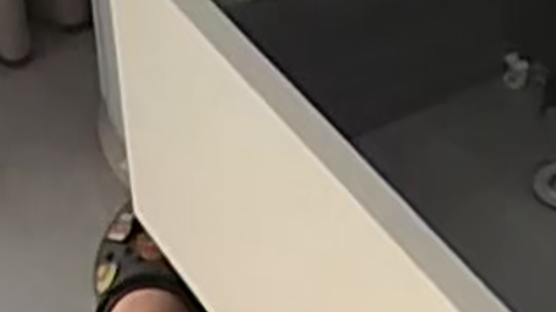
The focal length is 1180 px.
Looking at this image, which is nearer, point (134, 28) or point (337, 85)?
point (134, 28)

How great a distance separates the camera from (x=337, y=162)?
0.50 metres

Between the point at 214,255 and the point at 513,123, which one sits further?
the point at 513,123

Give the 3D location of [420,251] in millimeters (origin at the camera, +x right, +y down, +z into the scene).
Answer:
(57, 38, 472)

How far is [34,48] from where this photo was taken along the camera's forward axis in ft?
4.01

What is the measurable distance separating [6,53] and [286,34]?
463mm

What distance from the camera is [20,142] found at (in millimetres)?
1149

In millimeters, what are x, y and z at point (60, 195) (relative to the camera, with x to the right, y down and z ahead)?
(-200, 37, 1111)

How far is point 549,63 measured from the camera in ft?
2.67

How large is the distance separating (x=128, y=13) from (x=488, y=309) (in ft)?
0.95

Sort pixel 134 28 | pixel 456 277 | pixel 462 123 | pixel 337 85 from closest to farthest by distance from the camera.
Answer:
pixel 456 277, pixel 134 28, pixel 462 123, pixel 337 85

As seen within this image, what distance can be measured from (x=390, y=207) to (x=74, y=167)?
687 mm

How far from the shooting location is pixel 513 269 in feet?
2.28

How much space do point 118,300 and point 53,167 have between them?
27.7 cm

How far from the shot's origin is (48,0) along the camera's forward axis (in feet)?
3.96

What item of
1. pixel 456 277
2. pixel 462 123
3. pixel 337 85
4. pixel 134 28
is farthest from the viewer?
pixel 337 85

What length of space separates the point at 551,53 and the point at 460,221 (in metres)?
0.17

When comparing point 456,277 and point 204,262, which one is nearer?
point 456,277

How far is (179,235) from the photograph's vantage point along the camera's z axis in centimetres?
71.4

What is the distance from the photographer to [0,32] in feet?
3.95

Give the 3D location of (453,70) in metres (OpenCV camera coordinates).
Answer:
(0.131, -0.064, 0.875)

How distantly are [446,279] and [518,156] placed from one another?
318 millimetres

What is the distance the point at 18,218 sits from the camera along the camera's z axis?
1092mm
